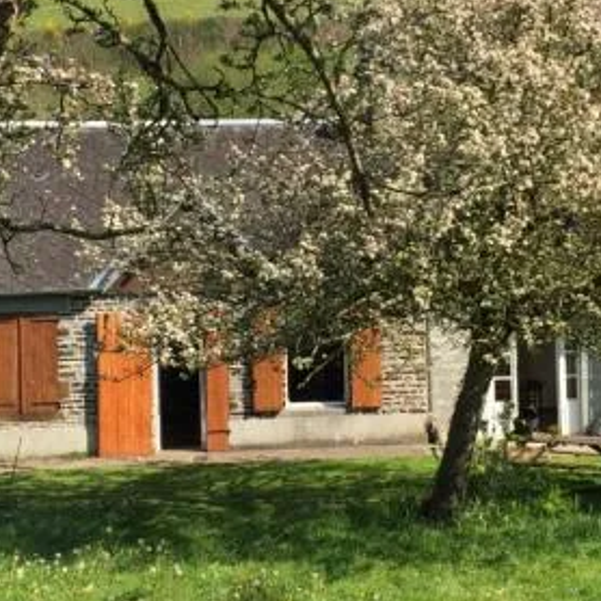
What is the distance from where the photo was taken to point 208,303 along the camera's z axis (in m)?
18.0

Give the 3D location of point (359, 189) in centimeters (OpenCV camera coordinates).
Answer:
(30, -56, 663)

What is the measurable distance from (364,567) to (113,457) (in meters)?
12.1

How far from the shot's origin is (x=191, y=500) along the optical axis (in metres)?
19.3

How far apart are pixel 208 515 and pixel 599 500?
530cm

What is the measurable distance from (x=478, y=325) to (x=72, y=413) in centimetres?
1191

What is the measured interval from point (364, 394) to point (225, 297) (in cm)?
901

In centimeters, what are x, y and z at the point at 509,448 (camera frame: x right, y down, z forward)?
(345, 243, 2214)

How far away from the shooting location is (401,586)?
13.0 metres

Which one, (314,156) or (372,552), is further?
(314,156)

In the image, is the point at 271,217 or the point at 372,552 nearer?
the point at 372,552

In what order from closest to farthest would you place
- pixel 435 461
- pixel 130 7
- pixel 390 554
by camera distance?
pixel 390 554
pixel 435 461
pixel 130 7

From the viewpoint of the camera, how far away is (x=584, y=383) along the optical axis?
2679 centimetres

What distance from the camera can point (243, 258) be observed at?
1723 cm

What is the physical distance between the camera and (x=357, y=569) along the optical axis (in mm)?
14075

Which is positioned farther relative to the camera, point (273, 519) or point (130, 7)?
point (130, 7)

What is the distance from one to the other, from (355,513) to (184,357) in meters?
3.15

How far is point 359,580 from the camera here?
13.4 m

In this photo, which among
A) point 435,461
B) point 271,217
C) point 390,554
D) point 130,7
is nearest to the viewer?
point 390,554

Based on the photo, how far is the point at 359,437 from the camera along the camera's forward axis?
26107 mm

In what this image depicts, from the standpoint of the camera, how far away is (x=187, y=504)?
18.8 metres

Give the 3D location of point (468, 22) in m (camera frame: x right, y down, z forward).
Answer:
(2.11, -3.48, 16.33)

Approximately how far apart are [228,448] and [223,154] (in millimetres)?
6086
